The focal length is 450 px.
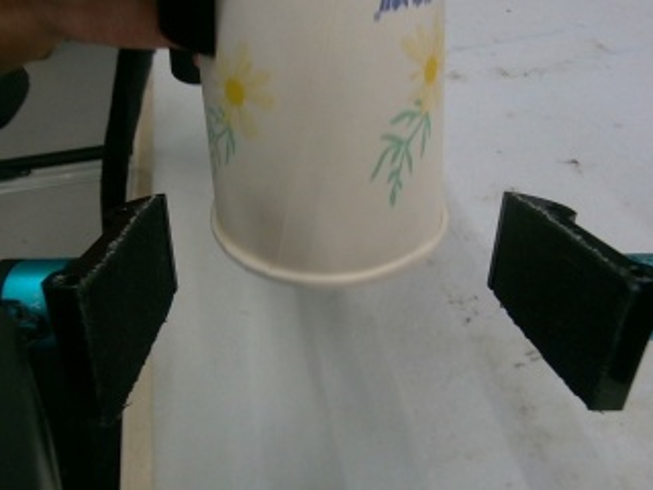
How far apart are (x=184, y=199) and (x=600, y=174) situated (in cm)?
25.1

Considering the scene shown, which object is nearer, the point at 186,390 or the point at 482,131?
the point at 186,390

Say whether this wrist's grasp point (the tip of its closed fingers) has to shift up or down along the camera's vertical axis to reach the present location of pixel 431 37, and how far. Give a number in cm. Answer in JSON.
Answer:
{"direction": "up", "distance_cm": 5.2}

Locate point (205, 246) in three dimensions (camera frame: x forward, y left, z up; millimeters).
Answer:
(241, 67, -1)

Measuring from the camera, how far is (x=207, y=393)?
0.603 ft

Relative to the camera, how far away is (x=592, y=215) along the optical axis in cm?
24.9

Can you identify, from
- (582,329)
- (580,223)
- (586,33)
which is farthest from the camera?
(586,33)

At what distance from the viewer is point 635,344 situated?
0.074 meters

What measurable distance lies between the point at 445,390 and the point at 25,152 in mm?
1602

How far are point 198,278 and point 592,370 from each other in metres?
0.184

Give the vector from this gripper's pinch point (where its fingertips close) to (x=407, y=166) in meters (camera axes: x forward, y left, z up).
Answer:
(-0.007, -0.017, 0.025)

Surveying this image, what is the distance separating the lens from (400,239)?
0.112 metres

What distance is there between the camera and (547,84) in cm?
34.7

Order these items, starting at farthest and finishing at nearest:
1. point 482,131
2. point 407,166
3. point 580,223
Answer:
1. point 482,131
2. point 580,223
3. point 407,166

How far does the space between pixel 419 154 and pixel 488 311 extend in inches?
4.95

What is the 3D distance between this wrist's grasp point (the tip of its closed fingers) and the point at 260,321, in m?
0.104

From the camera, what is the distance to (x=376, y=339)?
0.654 feet

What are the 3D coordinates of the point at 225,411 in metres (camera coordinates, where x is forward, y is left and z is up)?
(0.178, 0.041, -0.068)

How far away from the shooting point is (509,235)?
104mm

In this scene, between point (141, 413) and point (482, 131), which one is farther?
point (482, 131)

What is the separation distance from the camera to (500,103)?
0.331 meters

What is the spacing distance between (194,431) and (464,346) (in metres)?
0.118

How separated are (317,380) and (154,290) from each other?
0.354 ft

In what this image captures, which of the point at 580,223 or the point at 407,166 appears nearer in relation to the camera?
the point at 407,166

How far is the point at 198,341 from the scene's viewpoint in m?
0.201

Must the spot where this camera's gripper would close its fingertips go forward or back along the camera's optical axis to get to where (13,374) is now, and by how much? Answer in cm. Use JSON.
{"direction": "back", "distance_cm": 5.8}

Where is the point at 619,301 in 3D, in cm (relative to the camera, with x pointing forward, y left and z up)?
(7.4, -4.7, -0.9)
